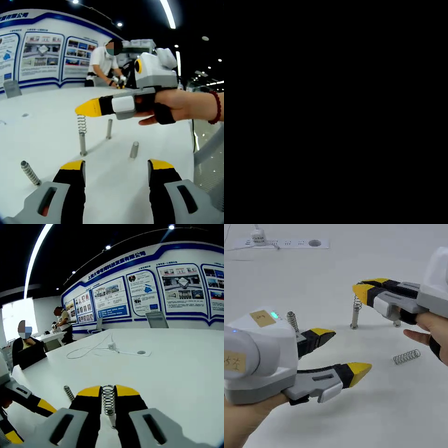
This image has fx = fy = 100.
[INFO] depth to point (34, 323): 3404mm
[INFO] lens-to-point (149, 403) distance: 171mm
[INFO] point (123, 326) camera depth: 2587mm
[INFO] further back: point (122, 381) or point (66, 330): point (66, 330)
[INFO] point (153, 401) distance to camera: 173mm
